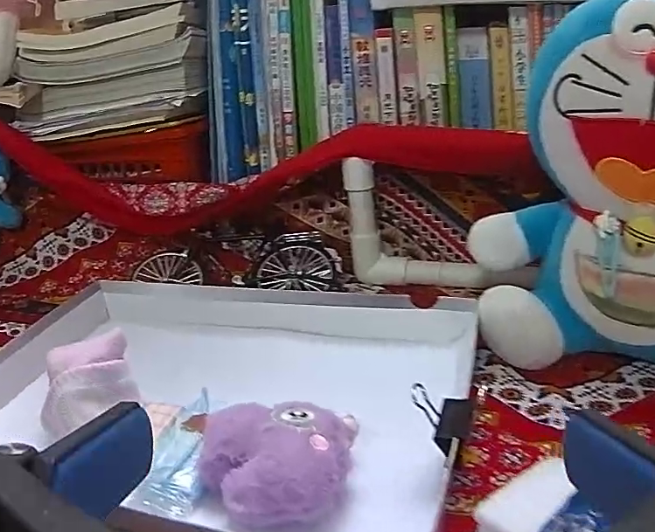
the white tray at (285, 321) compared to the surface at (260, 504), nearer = The surface at (260, 504).
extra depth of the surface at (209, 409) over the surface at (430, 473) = 6.7 centimetres.
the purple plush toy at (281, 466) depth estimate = 28.5 centimetres.
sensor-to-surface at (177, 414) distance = 36.4 centimetres.
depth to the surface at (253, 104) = 55.6 centimetres.
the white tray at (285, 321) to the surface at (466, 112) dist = 24.6 centimetres.
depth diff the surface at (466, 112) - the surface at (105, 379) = 20.3 centimetres.
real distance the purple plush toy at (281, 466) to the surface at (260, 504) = 2.0 centimetres.
